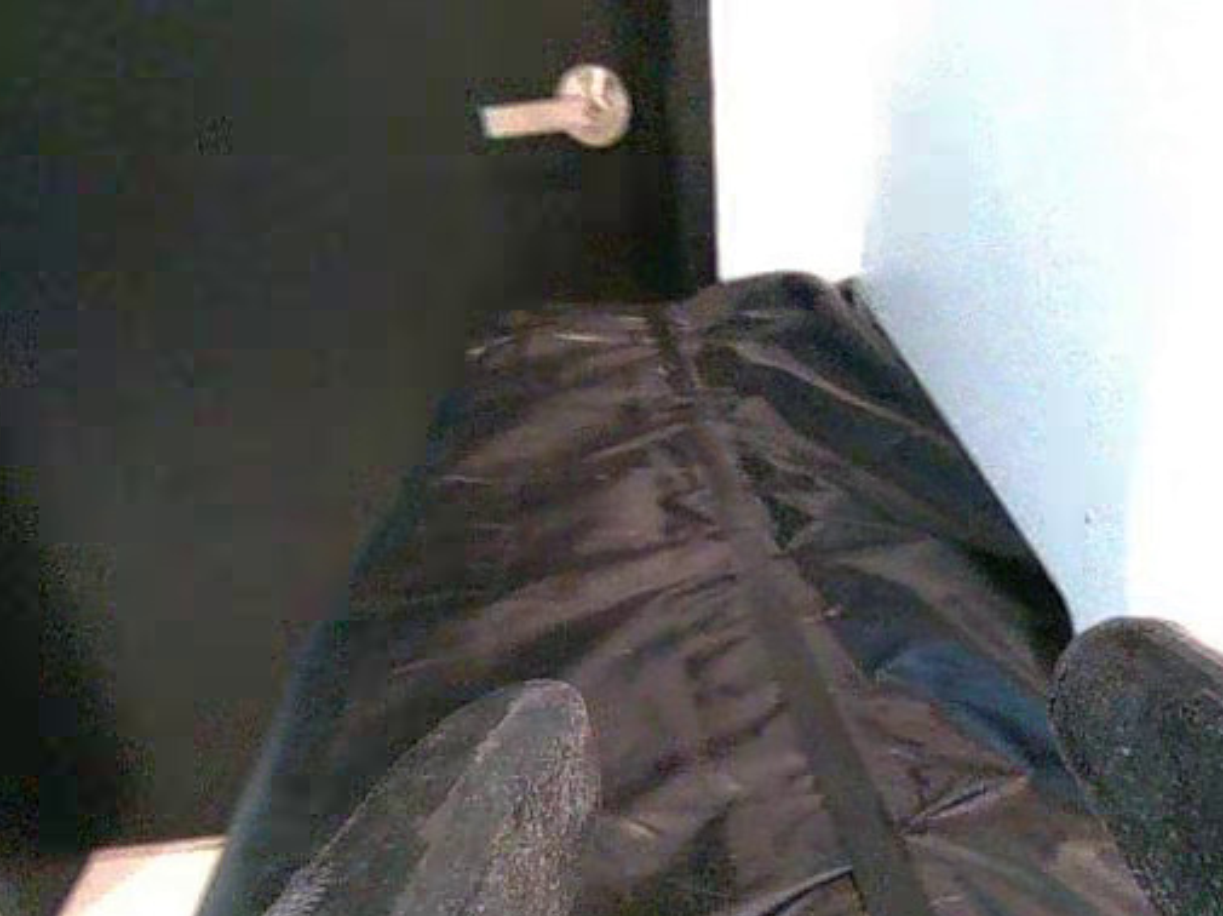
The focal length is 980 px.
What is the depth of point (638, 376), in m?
0.553
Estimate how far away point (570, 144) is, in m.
0.852
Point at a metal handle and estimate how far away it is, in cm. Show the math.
Location: (567, 105)
Endpoints: (490, 105), (630, 105)
Span in the image = 630 - 490 = 140 px
Actual span ≈ 12.0 cm
Distance from the camera = focal length * actual span / span in the image = 980 * 12.0 / 140 = 84.0 cm
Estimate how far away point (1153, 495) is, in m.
0.272
